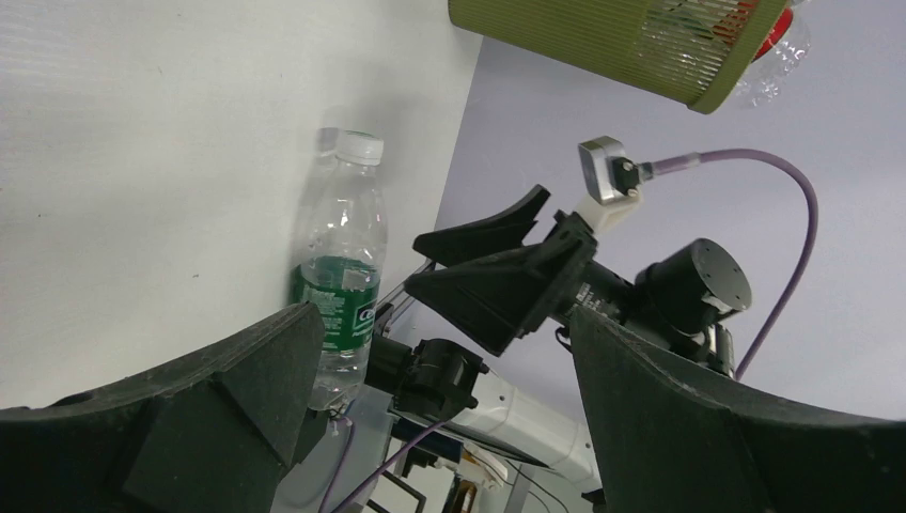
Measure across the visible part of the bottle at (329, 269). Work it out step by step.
Real size ≈ 6.1 cm
Opposite edges: (301, 265), (379, 278)
Apparent size = √((379 - 301)² + (278 - 265)²) = 79 px
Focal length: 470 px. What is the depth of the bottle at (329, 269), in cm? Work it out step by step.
Depth = focal length · real size / apparent size = 470 · 6.1 / 79 = 36.3 cm
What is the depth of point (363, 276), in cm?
36.4
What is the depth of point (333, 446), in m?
0.624
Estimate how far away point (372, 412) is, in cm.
78.4
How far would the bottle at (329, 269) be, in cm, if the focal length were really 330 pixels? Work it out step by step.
Depth = focal length · real size / apparent size = 330 · 6.1 / 79 = 25.5 cm
